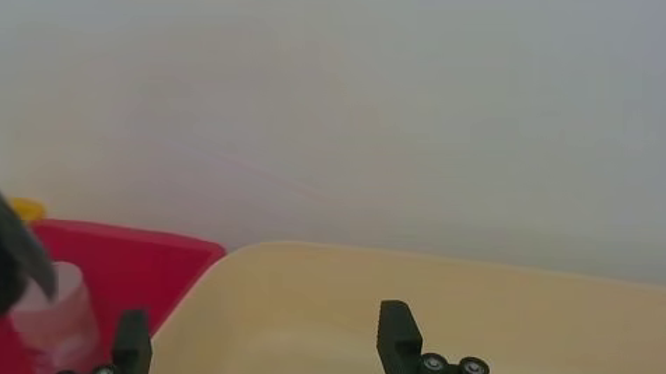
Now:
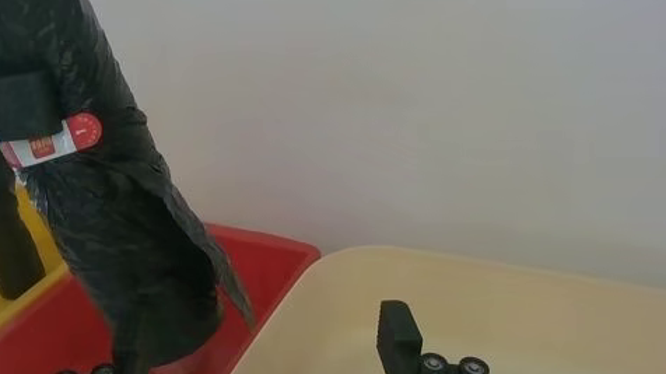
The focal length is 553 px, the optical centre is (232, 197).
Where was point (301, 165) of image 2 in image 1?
[207, 157]
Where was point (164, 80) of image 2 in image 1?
[55, 68]
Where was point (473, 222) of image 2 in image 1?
[387, 210]
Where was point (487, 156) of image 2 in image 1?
[397, 137]
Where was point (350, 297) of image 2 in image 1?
[259, 296]
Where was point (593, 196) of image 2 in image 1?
[505, 176]
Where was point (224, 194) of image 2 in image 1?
[128, 192]
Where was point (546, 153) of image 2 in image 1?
[456, 132]
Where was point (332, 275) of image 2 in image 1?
[238, 272]
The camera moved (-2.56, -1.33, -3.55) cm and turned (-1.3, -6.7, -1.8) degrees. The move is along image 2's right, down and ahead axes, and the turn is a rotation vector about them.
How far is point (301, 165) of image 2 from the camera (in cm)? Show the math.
Match in image 1: (207, 157)
Lens distortion: small
Corrected for the turn = (207, 157) rotated by (1.3, 6.7, 1.8) degrees = (273, 145)
Shift in x = 273 - 301 = -28 px
Pixels from centre = 273 - 232 = 41 px
Depth = (focal length · move right - pixels from centre · move ahead) / shift = (553 · (-2.56) - 41 · (-3.55)) / (-28) = (-1415.68 - (-145.55)) / (-28) = -1270.13 / (-28) = 45.4 cm
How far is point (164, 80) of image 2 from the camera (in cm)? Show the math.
Match in image 1: (55, 68)
Lens distortion: small
Corrected for the turn = (55, 68) rotated by (1.3, 6.7, 1.8) degrees = (127, 54)
Shift in x = 127 - 164 = -37 px
Pixels from centre = 127 - 232 = -105 px
Depth = (focal length · move right - pixels from centre · move ahead) / shift = (553 · (-2.56) - (-105) · (-3.55)) / (-37) = (-1415.68 - 372.75) / (-37) = -1788.43 / (-37) = 48.3 cm
